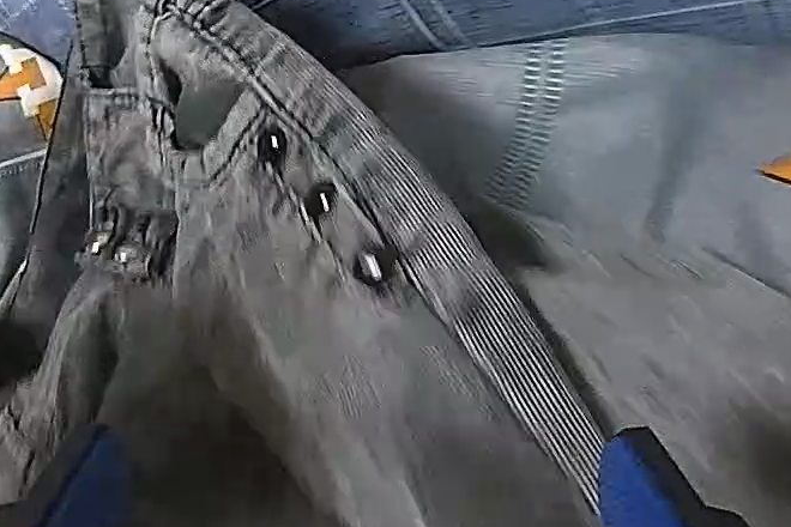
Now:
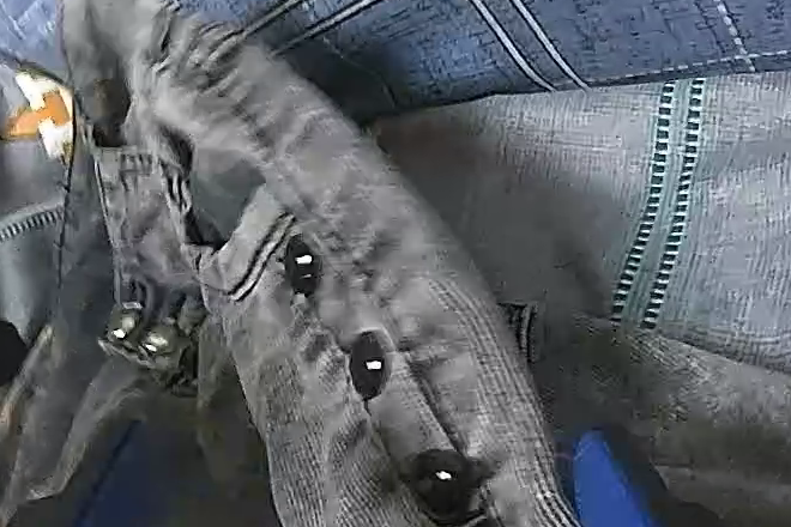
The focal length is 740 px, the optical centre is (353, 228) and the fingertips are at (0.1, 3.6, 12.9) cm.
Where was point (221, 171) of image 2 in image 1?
[211, 85]
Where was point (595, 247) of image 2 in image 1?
[476, 164]
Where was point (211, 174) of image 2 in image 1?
[203, 88]
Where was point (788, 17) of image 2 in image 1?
out of view
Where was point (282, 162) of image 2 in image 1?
[259, 76]
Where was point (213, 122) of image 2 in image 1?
[208, 52]
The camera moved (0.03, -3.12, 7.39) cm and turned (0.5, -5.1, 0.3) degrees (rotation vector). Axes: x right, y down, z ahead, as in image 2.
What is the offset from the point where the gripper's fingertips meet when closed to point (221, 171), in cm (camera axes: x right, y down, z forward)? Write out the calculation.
Same point in image 1: (211, 85)
Lens distortion: too large to triangulate
Estimated depth ≈ 20.0 cm
Right of the camera = (x - centre x) × depth / focal length = (221 - 353) × 20.0 / 740 = -3.6 cm
Down from the camera = (y - centre y) × depth / focal length = (171 - 228) × 20.0 / 740 = -1.5 cm
Offset = (right, down, depth) - fingertips = (-3.6, -1.5, 20.0) - (0.1, 3.6, 12.9) = (-3.7, -5.1, 7.1) cm
Between the fingers? no
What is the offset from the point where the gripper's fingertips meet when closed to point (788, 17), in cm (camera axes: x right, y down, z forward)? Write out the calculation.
Same point in image 1: out of view, so can't triangulate
Estimated depth ≈ 20.5 cm
Right of the camera ≈ 14.3 cm
Down from the camera ≈ -6.9 cm
Offset = (right, down, depth) - fingertips = (14.3, -6.9, 20.5) - (0.1, 3.6, 12.9) = (14.2, -10.5, 7.6) cm
Between the fingers? no
